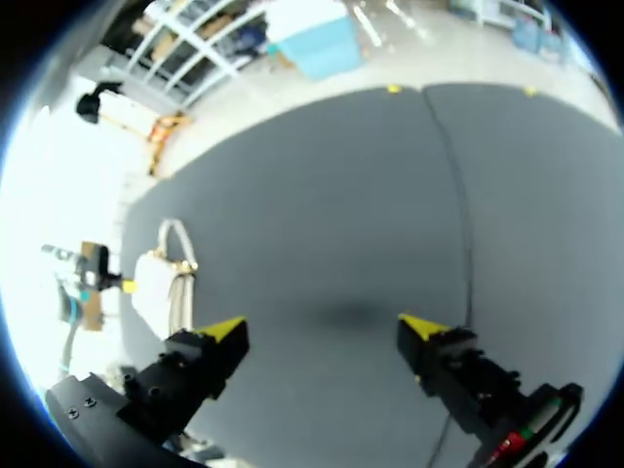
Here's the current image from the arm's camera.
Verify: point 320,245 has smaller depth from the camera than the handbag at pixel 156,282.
Yes.
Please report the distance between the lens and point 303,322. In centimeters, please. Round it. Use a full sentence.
The z-distance from the camera to point 303,322 is 23 centimeters.
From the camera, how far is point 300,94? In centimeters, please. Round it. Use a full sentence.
The z-distance from the camera to point 300,94 is 133 centimeters.
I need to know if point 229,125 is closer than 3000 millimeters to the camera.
Yes.
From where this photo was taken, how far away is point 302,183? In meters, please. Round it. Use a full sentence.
The range from the camera to point 302,183 is 0.26 meters.
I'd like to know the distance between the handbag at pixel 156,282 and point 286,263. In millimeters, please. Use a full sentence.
The distance separating the handbag at pixel 156,282 and point 286,263 is roughly 280 millimeters.
